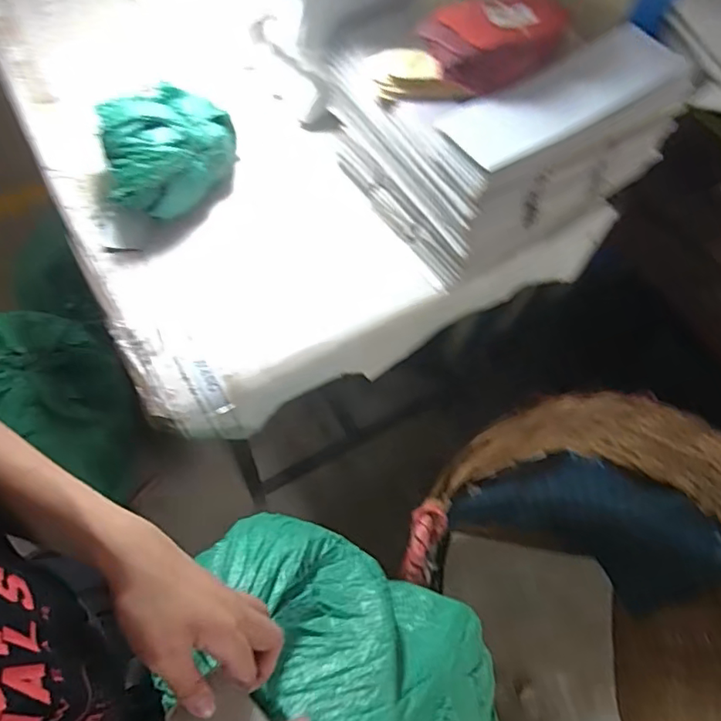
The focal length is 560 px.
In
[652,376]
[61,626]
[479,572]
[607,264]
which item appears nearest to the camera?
[61,626]

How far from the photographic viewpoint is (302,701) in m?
0.516

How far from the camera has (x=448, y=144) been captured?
0.656 metres

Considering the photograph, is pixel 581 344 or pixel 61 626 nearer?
pixel 61 626

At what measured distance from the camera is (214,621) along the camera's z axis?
14.46 inches

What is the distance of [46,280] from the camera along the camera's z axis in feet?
4.786

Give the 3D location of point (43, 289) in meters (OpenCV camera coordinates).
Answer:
(-0.845, -0.188, 1.458)

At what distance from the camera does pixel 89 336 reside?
1363 mm

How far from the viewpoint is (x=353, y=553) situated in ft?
2.201

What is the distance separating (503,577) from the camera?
1.511 m

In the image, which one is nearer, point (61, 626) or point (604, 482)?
point (61, 626)

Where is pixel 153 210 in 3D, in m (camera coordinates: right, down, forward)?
(-0.297, -0.214, 0.791)

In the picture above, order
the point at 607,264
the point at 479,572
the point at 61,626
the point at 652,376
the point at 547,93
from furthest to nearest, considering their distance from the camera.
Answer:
1. the point at 479,572
2. the point at 652,376
3. the point at 607,264
4. the point at 547,93
5. the point at 61,626

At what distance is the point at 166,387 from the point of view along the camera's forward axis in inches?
27.71

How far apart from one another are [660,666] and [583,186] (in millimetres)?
1123

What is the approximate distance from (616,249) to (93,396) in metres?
1.151

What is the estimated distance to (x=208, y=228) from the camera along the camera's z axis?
1246mm

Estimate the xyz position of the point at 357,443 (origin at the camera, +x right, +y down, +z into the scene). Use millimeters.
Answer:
(-10, 220, 1478)

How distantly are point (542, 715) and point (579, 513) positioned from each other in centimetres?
46.1

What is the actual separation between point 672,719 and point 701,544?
401 mm

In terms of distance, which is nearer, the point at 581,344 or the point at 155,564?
the point at 155,564

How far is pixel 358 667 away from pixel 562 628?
1.059 metres

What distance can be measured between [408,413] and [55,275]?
1.006 metres
